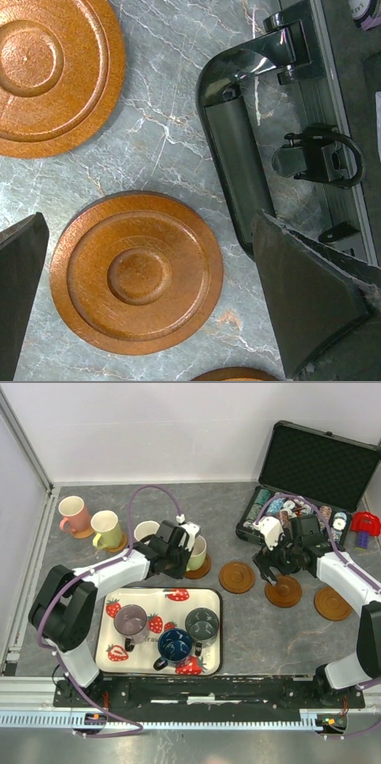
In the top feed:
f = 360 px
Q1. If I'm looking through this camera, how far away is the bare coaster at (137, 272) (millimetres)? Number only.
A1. 232

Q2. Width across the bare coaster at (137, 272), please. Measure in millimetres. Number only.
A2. 108

